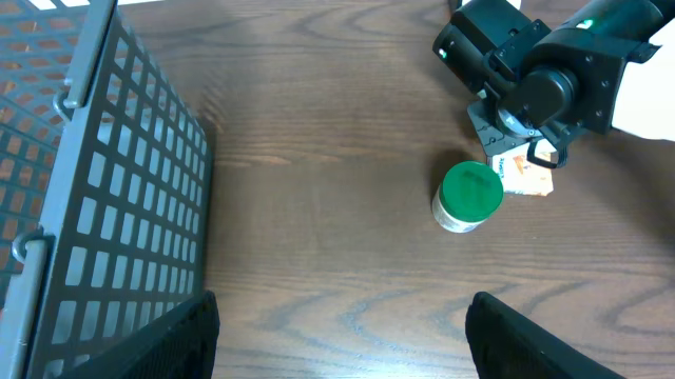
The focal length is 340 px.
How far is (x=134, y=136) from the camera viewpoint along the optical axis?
299 mm

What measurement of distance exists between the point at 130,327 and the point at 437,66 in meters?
0.506

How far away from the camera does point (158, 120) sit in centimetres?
34.3

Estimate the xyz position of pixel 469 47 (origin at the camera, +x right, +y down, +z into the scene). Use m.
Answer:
(0.108, -0.118, 0.283)

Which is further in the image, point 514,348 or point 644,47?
point 644,47

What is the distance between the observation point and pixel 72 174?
0.215 meters

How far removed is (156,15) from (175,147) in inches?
15.24

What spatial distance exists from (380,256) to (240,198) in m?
0.211

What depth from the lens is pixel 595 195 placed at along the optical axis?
1.453 ft

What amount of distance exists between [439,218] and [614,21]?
0.853 feet

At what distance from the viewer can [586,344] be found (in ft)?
1.292

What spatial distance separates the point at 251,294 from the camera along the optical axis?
17.49 inches

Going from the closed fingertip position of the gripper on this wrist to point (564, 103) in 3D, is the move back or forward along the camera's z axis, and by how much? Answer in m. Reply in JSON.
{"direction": "forward", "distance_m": 0.131}

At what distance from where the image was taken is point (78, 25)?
1.096 ft

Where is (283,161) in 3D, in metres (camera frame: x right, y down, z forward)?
(-0.083, -0.041, 0.499)

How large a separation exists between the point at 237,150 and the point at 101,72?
267mm

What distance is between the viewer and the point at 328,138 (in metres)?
0.503

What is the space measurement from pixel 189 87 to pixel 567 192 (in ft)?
1.905

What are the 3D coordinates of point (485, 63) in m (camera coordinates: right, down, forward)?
(0.118, -0.102, 0.276)

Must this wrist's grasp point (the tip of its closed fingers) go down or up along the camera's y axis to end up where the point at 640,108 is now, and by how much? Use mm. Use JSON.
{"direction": "up", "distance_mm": 82}

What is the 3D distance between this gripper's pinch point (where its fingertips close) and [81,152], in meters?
0.222

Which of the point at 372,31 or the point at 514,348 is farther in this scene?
the point at 372,31

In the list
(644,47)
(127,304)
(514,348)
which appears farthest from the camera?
(127,304)

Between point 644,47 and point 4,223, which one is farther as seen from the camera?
point 4,223

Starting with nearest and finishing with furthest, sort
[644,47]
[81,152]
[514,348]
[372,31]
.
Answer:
1. [514,348]
2. [644,47]
3. [81,152]
4. [372,31]

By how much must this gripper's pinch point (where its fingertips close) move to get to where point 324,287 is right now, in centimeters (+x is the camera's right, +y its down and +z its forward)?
(-1.9, 9.2, 34.3)

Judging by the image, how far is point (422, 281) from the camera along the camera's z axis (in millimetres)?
430
